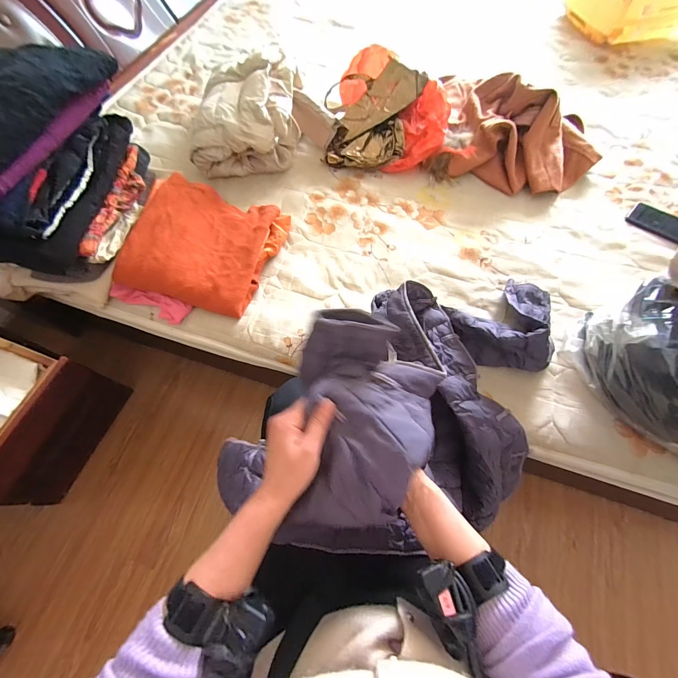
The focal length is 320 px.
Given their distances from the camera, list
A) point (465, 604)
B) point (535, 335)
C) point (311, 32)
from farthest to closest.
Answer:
point (311, 32) → point (535, 335) → point (465, 604)

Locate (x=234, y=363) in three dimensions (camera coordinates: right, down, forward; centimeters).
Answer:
(-35.7, 8.5, 107.5)

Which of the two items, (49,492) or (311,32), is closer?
(49,492)

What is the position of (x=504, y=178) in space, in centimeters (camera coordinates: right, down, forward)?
(43.0, -41.6, 81.8)

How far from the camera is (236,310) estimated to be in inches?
25.91

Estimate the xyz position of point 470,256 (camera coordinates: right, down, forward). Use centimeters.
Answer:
(30.5, -19.2, 73.1)

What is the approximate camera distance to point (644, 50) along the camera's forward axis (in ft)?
3.521

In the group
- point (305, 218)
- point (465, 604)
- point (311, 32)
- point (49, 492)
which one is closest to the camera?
point (465, 604)

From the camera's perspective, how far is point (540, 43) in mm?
1156

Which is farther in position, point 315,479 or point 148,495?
point 148,495

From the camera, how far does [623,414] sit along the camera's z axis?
0.545 m

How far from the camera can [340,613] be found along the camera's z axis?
374 mm

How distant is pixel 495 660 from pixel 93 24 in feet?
5.628

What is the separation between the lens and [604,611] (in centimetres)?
80.1

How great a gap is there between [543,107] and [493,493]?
0.898 metres

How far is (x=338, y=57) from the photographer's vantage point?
116.3cm

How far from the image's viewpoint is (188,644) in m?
0.275

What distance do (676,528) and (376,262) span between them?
1.107 meters

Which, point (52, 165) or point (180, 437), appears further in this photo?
point (180, 437)

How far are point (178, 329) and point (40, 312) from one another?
33.50 inches

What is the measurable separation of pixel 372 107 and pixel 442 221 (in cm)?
38.9

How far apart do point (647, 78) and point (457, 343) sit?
4.055 ft

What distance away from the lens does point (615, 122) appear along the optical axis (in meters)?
0.956
